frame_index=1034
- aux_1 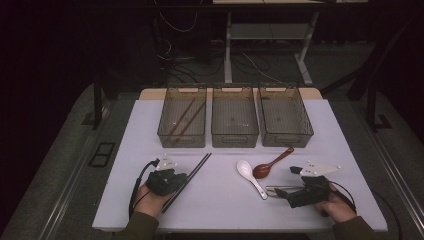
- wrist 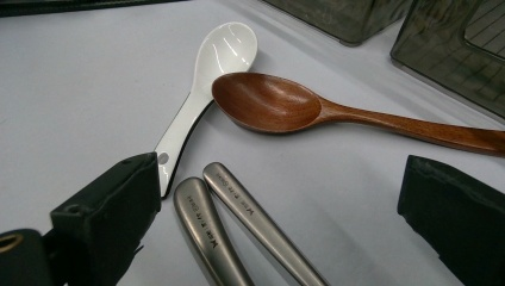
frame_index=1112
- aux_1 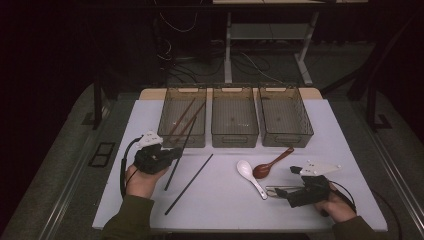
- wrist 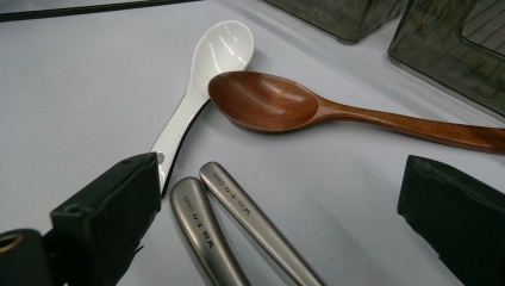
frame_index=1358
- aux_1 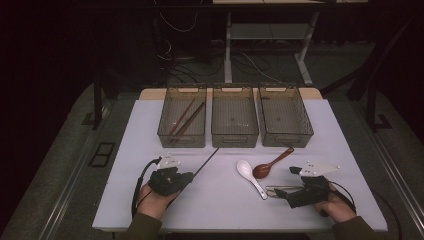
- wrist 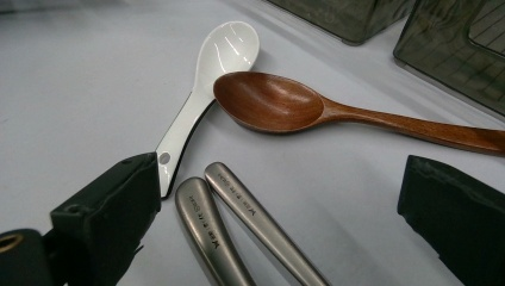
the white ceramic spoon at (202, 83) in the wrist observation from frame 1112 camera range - 16.5 centimeters
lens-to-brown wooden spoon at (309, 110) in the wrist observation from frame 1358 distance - 14.9 centimeters
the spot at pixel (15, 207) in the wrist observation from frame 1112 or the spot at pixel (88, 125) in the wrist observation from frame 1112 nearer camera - The spot at pixel (15, 207) in the wrist observation from frame 1112
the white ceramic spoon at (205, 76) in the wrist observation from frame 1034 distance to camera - 17.2 centimeters
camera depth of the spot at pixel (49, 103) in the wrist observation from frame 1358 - 18.2 centimeters
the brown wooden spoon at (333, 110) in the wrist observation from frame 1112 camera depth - 14.7 centimeters
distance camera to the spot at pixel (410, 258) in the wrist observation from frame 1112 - 10.9 centimeters
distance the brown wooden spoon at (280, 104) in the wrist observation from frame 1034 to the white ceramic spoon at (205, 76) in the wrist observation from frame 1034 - 5.5 centimeters
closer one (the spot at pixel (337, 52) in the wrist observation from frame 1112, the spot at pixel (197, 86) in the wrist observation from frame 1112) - The spot at pixel (197, 86) in the wrist observation from frame 1112
